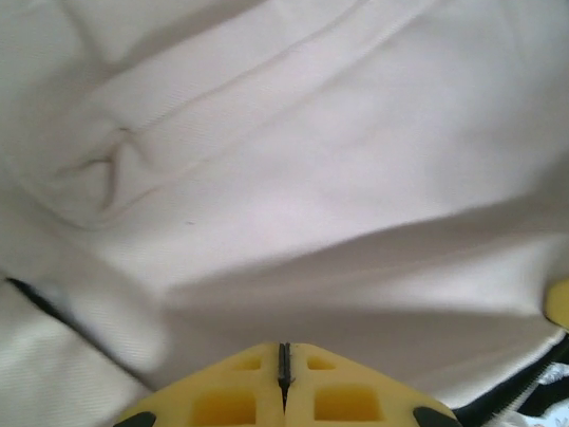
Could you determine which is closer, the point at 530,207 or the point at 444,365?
the point at 444,365

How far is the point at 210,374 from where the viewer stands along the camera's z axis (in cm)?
7.6

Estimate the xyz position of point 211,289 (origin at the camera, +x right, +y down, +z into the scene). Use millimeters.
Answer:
(-30, 31, 169)

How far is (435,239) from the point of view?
0.204 meters

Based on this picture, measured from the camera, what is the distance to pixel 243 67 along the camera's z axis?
0.164m

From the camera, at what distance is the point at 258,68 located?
167 millimetres

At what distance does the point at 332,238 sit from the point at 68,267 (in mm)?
111

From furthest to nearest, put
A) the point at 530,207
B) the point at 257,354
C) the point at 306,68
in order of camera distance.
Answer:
the point at 530,207 > the point at 306,68 > the point at 257,354

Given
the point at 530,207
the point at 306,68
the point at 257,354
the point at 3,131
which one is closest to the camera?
the point at 257,354

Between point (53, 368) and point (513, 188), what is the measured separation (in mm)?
234

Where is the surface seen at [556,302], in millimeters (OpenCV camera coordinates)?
(116, 38, 176)

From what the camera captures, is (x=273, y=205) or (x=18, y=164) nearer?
(x=18, y=164)

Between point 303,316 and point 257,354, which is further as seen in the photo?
point 303,316

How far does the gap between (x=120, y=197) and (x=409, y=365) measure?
14.0 cm

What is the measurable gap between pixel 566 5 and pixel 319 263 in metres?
0.208

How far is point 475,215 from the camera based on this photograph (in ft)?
0.724

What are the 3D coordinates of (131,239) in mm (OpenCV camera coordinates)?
(-60, 10, 160)

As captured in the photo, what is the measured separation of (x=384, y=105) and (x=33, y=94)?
0.488 ft

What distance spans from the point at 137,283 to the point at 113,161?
0.160 ft

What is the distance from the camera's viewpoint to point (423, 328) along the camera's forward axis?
0.613 ft

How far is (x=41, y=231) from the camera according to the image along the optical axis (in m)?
0.154

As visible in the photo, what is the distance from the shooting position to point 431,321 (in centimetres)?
18.8

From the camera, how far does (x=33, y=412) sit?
146mm
